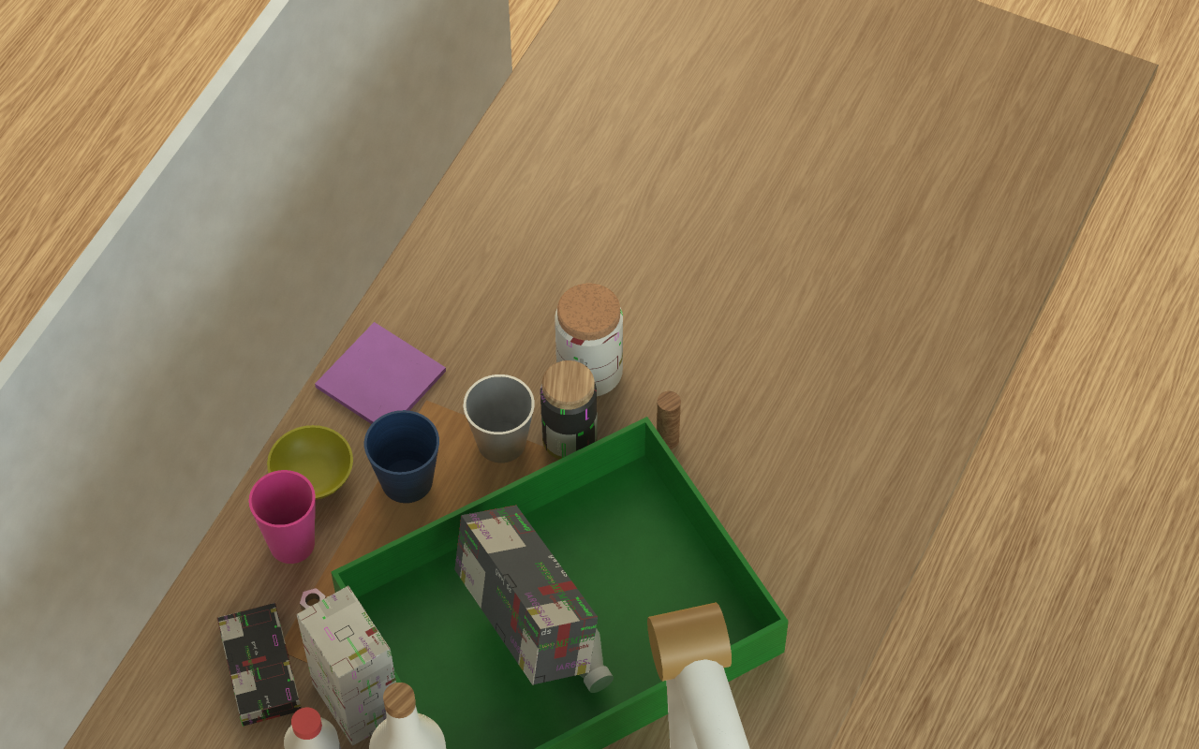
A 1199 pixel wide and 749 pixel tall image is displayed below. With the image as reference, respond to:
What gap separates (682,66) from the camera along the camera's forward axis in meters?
3.182

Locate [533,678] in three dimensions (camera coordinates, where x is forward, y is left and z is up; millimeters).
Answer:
(2552, 68, -314)

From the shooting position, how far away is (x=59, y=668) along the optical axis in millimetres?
3129

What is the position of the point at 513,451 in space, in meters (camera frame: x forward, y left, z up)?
(2.838, 0.098, -0.089)

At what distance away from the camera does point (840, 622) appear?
9.003 ft

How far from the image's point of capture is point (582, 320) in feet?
9.204

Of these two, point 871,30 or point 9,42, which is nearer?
point 871,30

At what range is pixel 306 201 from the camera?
10.820 feet

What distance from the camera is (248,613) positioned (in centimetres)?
272.3

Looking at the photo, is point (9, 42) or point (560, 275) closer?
point (560, 275)

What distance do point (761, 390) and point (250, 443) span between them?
861 millimetres

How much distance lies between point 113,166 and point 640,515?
1.523 metres

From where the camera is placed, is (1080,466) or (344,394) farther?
(1080,466)

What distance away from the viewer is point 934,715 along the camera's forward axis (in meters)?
3.454

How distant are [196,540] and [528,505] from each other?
758 millimetres

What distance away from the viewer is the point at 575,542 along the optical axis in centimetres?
279.7

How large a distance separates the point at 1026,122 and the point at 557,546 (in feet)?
2.786
